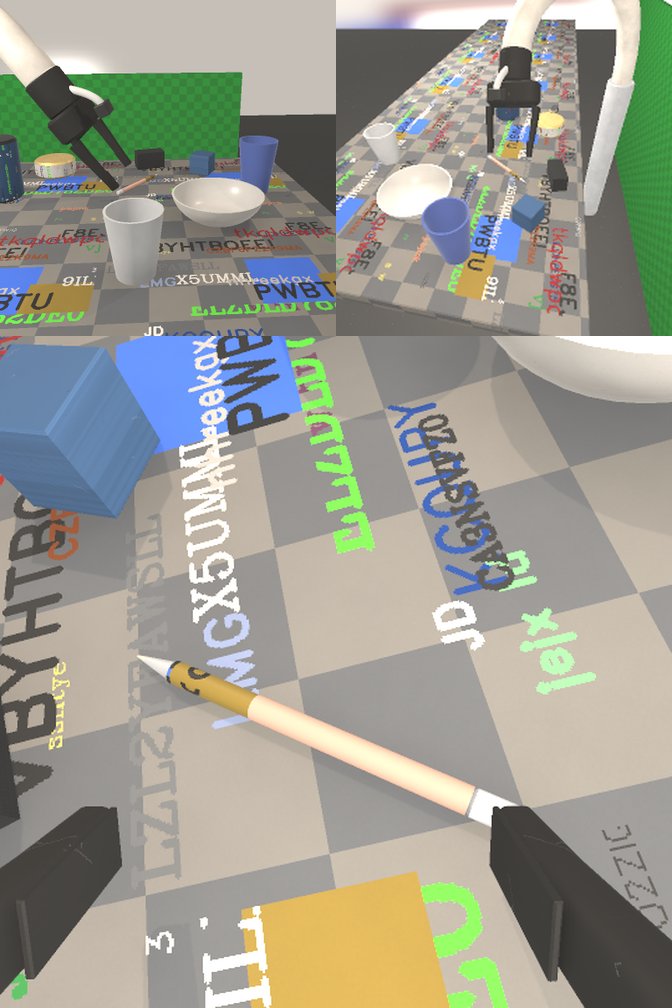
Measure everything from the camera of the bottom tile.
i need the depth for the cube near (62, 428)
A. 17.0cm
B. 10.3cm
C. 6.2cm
A
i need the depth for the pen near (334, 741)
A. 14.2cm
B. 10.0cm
A
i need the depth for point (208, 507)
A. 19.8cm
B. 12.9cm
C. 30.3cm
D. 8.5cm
A
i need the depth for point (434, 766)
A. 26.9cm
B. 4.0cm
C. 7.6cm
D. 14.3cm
D
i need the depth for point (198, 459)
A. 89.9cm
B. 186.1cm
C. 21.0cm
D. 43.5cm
C
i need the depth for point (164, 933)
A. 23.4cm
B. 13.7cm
B
